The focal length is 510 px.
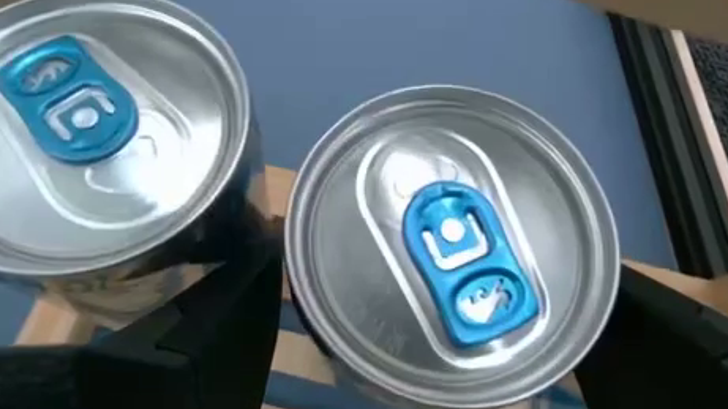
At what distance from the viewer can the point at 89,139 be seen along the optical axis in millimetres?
78

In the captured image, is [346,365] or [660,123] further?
[660,123]

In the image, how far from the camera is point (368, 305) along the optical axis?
0.081 meters

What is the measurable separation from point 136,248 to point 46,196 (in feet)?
0.054

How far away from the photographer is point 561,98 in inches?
10.34

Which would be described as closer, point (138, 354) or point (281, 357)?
point (138, 354)

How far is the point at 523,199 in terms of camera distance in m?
0.086

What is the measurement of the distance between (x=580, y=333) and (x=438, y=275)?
0.91 inches

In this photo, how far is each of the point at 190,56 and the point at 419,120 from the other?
0.135 ft

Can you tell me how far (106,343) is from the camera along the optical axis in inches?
2.55

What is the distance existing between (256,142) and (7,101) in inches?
1.55

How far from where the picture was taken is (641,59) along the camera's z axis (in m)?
0.264

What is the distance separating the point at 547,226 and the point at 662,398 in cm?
2.9

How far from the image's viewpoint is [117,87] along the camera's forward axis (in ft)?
0.268

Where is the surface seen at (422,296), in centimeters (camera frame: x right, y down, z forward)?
(0.9, 1.4, 8.0)

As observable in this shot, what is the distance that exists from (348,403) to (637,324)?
0.449 feet

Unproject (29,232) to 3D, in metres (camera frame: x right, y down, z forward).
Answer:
(-0.049, 0.004, 0.076)

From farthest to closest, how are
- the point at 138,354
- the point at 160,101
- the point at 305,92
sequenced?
the point at 305,92
the point at 160,101
the point at 138,354

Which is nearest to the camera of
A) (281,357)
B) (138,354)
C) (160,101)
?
(138,354)

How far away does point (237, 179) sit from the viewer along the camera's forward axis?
83 mm

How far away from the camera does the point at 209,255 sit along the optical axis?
0.295ft

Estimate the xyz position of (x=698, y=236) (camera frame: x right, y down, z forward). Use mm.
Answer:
(153, 14, 229)

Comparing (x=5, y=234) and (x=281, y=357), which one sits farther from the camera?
(x=281, y=357)
